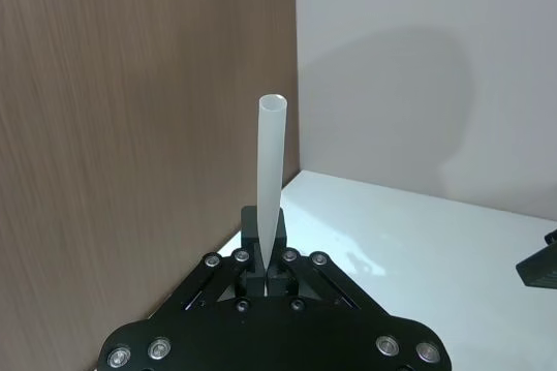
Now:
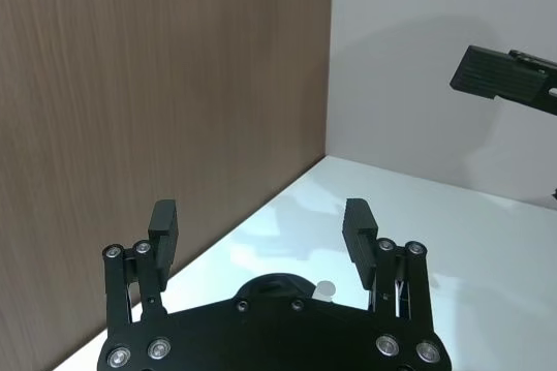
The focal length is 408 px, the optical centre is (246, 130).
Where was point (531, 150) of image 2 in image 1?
[502, 156]
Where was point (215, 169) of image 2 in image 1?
[184, 204]
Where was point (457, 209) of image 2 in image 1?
[433, 220]
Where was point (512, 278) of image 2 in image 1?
[489, 293]
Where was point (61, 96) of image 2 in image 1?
[3, 158]
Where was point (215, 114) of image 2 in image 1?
[179, 148]
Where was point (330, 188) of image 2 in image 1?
[306, 206]
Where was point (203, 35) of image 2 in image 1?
[159, 70]
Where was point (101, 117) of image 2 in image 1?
[52, 172]
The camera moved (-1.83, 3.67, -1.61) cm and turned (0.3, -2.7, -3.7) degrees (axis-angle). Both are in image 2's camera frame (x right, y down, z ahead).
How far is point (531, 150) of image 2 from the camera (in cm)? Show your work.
Match in image 1: (502, 156)
Lens distortion: small
Without the rotation = (502, 156) rotated by (-0.3, 2.7, 3.7) degrees = (527, 177)
Parallax in y = 177 − 150 = 27 px
Pixels from centre = 177 − 130 = 47 px
Depth = (focal length × move down − pixels from centre × move ahead) ÷ parallax = (408 × 3.67 − 47 × (-1.61)) ÷ 27 = (1497.36 − (-75.67)) ÷ 27 = 1573.03 ÷ 27 = 58.3 cm
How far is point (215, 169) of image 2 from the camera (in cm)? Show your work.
Match in image 1: (184, 204)
Lens distortion: small
Without the rotation = (184, 204) rotated by (-0.3, 2.7, 3.7) degrees = (199, 202)
Parallax in y = 202 − 169 = 33 px
Pixels from centre = 202 − 130 = 72 px
Depth = (focal length × move down − pixels from centre × move ahead) ÷ parallax = (408 × 3.67 − 72 × (-1.61)) ÷ 33 = (1497.36 − (-115.92)) ÷ 33 = 1613.28 ÷ 33 = 48.9 cm
